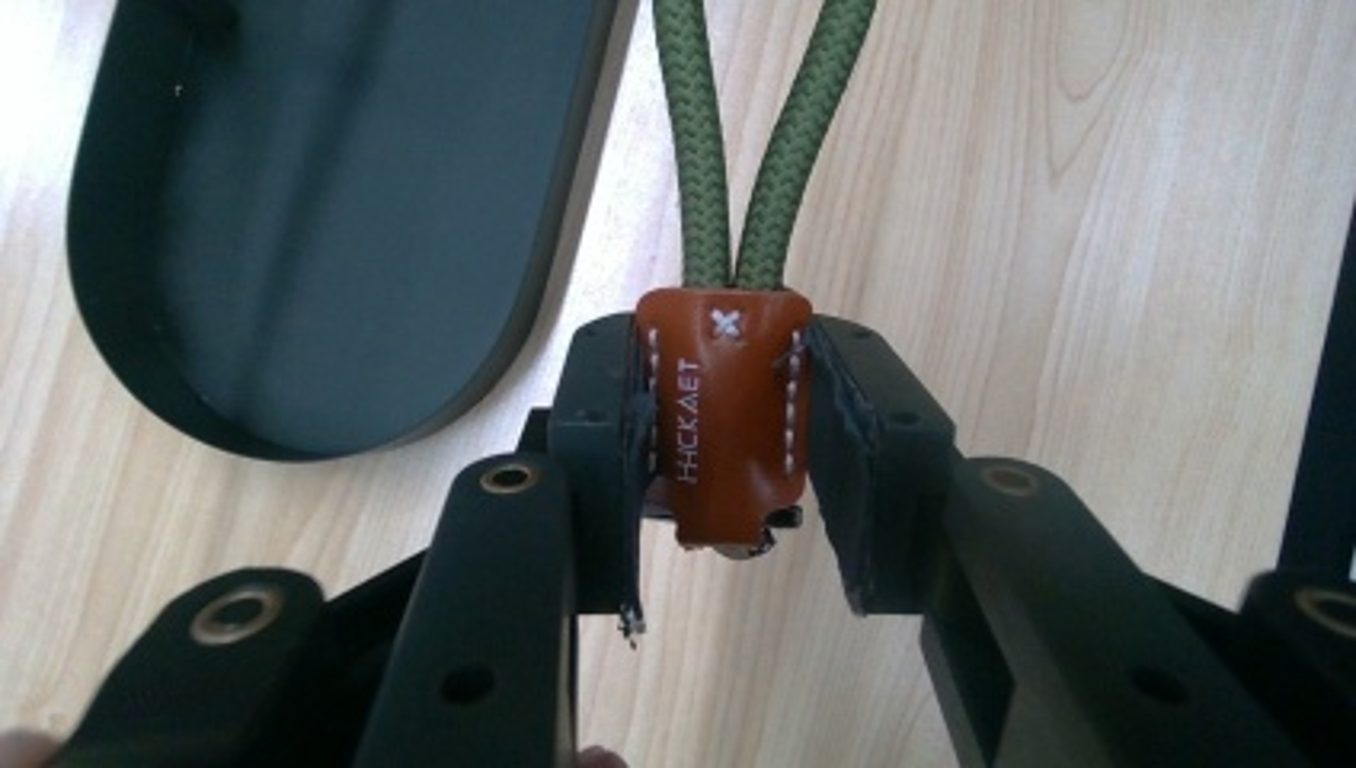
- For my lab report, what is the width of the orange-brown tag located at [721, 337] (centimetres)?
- about 2.1 centimetres
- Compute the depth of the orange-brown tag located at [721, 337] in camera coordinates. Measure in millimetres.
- about 94 millimetres
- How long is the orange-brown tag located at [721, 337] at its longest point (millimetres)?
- about 35 millimetres
